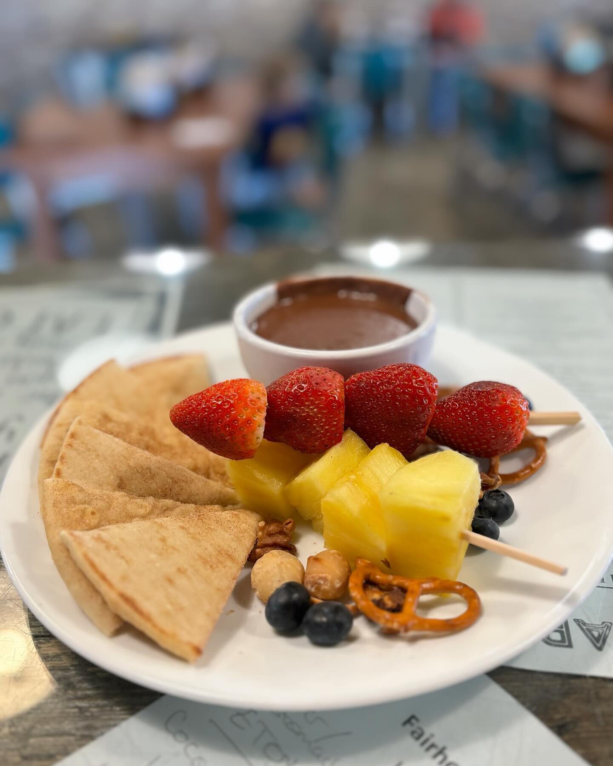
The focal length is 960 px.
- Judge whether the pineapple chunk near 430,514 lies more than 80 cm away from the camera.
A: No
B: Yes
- A: No
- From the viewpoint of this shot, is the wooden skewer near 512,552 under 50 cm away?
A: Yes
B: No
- A: Yes
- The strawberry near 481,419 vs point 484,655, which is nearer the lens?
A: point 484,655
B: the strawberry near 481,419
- A: point 484,655
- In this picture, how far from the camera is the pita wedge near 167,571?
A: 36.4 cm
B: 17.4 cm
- A: 36.4 cm
